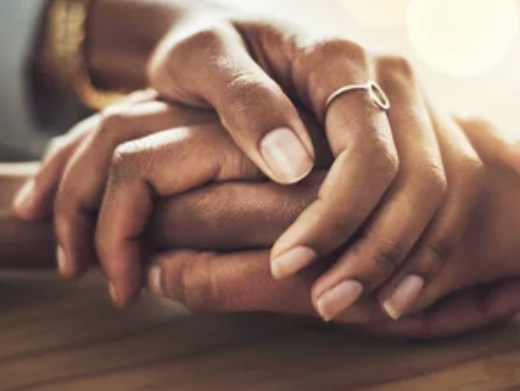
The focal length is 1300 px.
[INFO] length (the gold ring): 0.019 meters
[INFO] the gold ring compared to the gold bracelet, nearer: The gold ring
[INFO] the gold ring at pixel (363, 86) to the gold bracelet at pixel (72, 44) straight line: 0.163 meters
